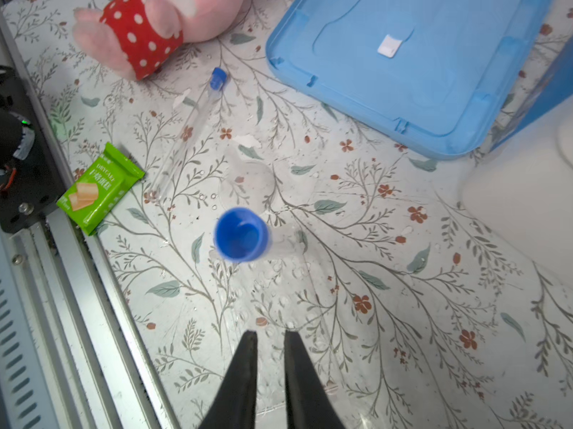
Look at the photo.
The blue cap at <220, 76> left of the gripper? Yes
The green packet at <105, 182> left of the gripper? Yes
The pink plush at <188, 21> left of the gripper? Yes
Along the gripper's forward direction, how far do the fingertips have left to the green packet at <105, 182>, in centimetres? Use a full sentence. The axial distance from the jaws to the green packet at <105, 182> is 17 cm.
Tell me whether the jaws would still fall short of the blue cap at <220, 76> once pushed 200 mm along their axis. Yes
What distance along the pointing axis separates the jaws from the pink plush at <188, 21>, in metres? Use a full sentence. The along-axis distance from the fingertips to the pink plush at <188, 21> works out to 0.25 m.
